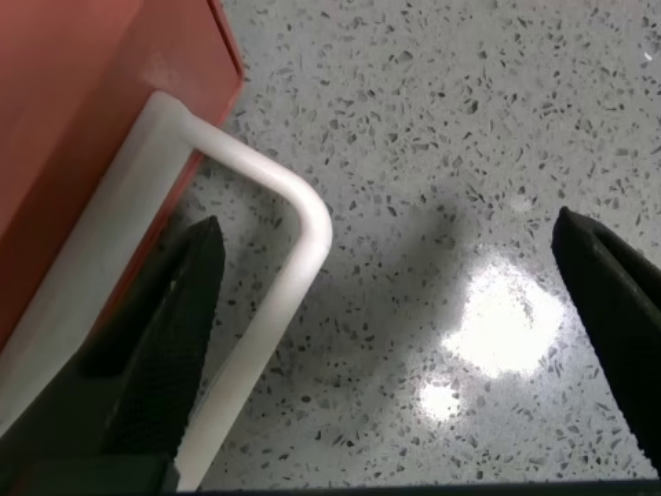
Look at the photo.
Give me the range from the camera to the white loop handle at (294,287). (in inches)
Roughly 4.6 inches.

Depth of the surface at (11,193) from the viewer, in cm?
8.2 centimetres from the camera.

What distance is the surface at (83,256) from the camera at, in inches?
The surface at (83,256) sits about 4.1 inches away.

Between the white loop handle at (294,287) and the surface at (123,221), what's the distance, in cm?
Best guess: 4.4 centimetres.

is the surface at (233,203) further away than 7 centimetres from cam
yes

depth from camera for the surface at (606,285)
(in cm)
The depth is 9.6 centimetres.

